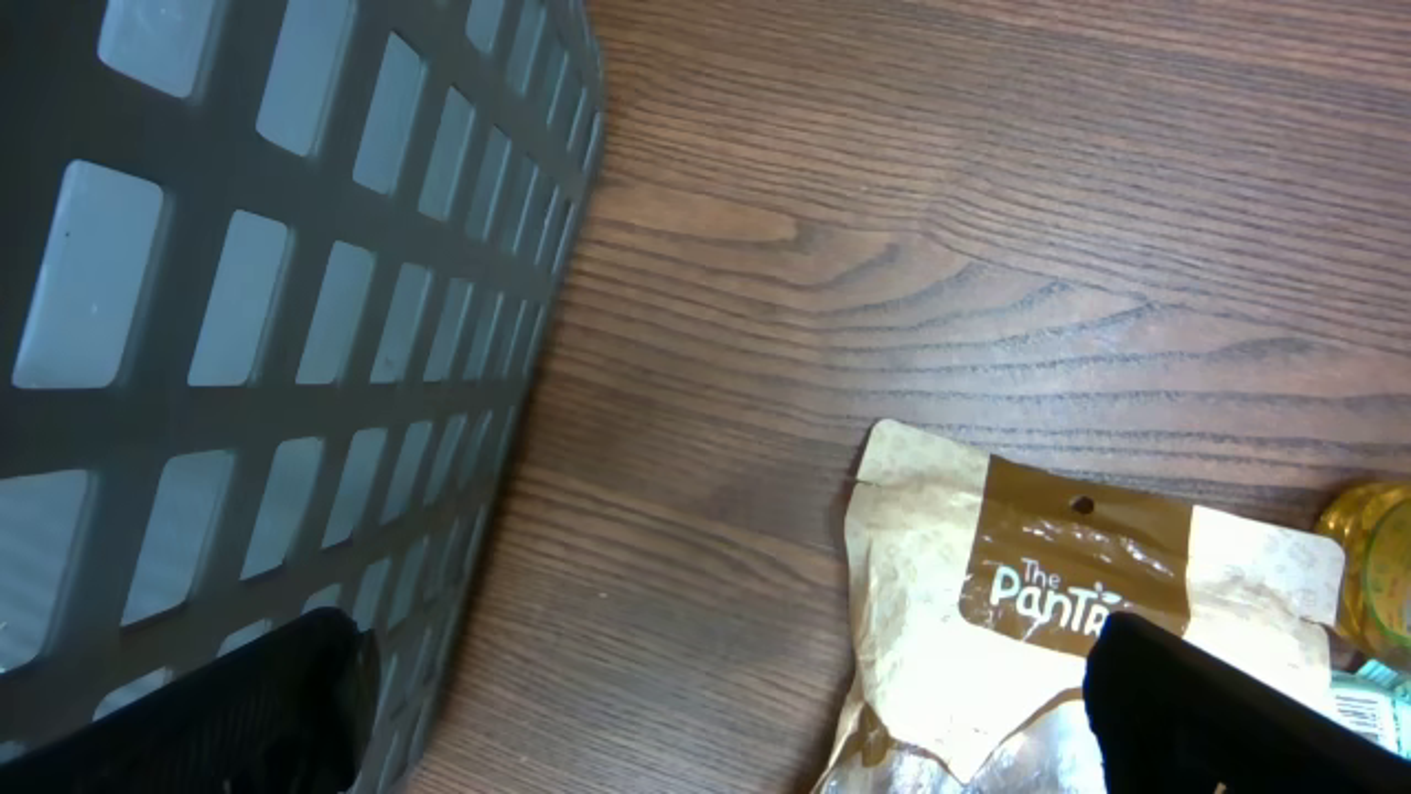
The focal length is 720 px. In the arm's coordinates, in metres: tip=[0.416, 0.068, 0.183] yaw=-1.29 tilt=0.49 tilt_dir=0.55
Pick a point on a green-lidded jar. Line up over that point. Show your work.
Green-lidded jar: at (1363, 519)
Spot straight below the gripper: (772, 495)
Gap right in the image ≈ 0.193 m
Gap up in the image ≈ -0.002 m
Image right, in the arm's axes = (cos(yaw), sin(yaw)) = (cos(-1.29), sin(-1.29)) = (0.277, -0.961)
Image up, in the arm's axes = (-sin(yaw), cos(yaw)) = (0.961, 0.277)
Move = gap right × image right + gap up × image up = 0.193 × (0.277, -0.961) + (-0.002) × (0.961, 0.277) = (0.052, -0.186) m
New position = tip + move = (0.416, 0.068) + (0.052, -0.186) = (0.468, -0.118) m
Distance to move = √(0.052² + (-0.186)²) = 0.193 m
Already lined up (within 0.02 m)? 0.193 ≥ 0.02, so no
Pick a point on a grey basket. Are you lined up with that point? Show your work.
Grey basket: at (300, 166)
Spot straight below the gripper: (772, 495)
Gap right in the image ≈ -0.066 m
Gap up in the image ≈ 0.070 m
Image right, in the arm's axes = (cos(yaw), sin(yaw)) = (cos(-1.29), sin(-1.29)) = (0.277, -0.961)
Image up, in the arm's axes = (-sin(yaw), cos(yaw)) = (0.961, 0.277)
Move = gap right × image right + gap up × image up = -0.066 × (0.277, -0.961) + 0.070 × (0.961, 0.277) = (0.049, 0.083) m
New position = tip + move = (0.416, 0.068) + (0.049, 0.083) = (0.465, 0.151) m
Distance to move = √(0.049² + 0.083²) = 0.096 m
Lined up (within 0.02 m)? 0.096 ≥ 0.02, so no
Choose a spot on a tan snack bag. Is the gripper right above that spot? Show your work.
Tan snack bag: at (1002, 552)
Spot straight below the gripper: (772, 495)
Gap right in the image ≈ 0.078 m
Gap up in the image ≈ -0.014 m
Image right, in the arm's axes = (cos(yaw), sin(yaw)) = (cos(-1.29), sin(-1.29)) = (0.277, -0.961)
Image up, in the arm's axes = (-sin(yaw), cos(yaw)) = (0.961, 0.277)
Move = gap right × image right + gap up × image up = 0.078 × (0.277, -0.961) + (-0.014) × (0.961, 0.277) = (0.008, -0.079) m
New position = tip + move = (0.416, 0.068) + (0.008, -0.079) = (0.424, -0.011) m
Distance to move = √(0.008² + (-0.079)²) = 0.079 m
Lined up (within 0.02 m)? 0.079 ≥ 0.02, so no
